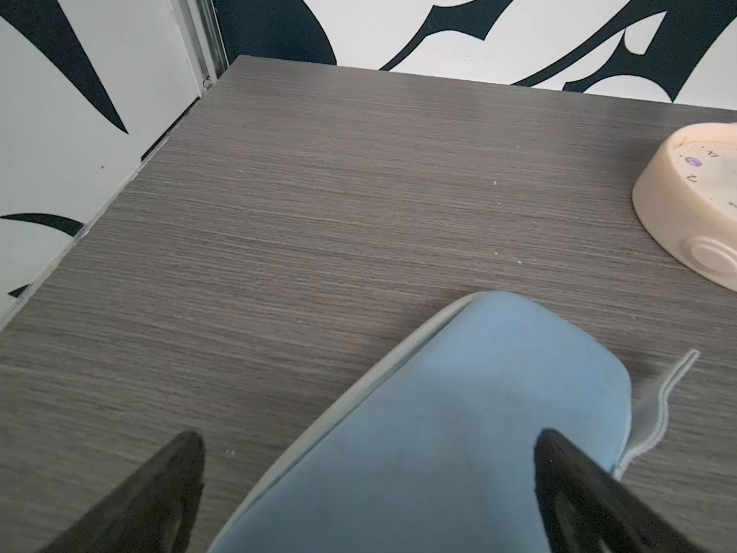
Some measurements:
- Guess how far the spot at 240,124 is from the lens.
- 0.316 metres, roughly.
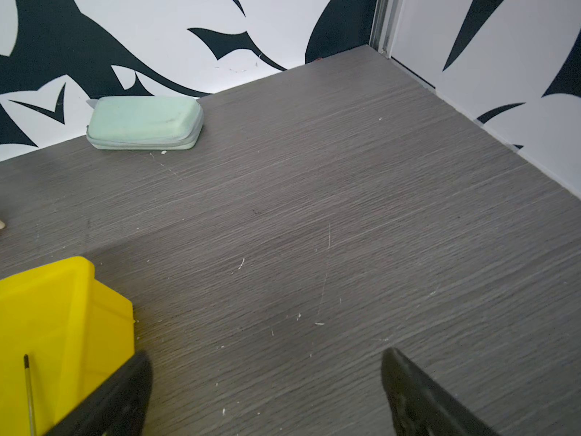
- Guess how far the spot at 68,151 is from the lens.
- 0.368 metres, roughly.
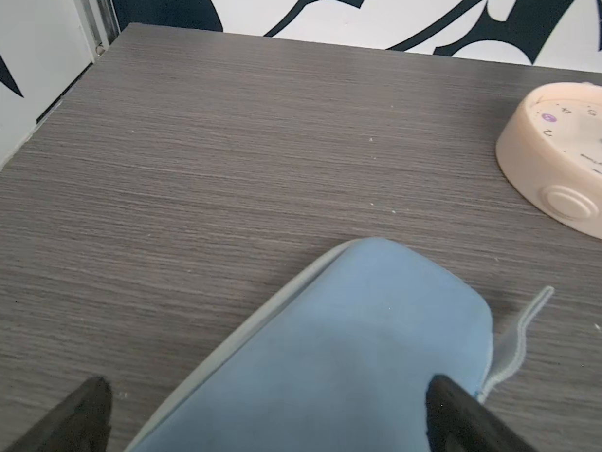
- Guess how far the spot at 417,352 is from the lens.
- 0.145 metres, roughly.
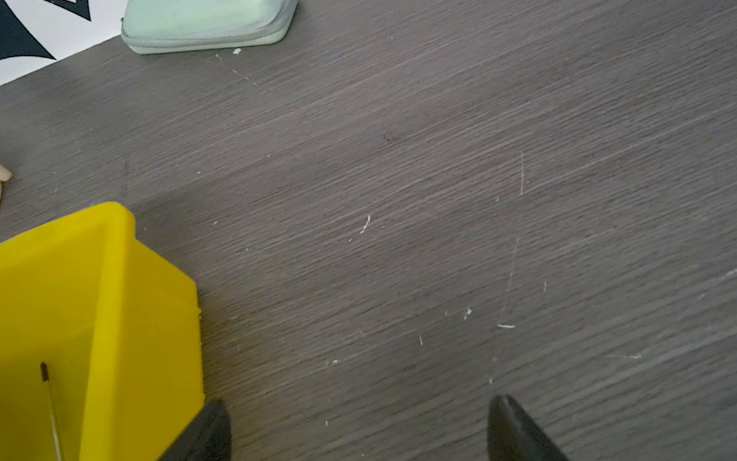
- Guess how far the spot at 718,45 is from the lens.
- 0.227 metres, roughly.
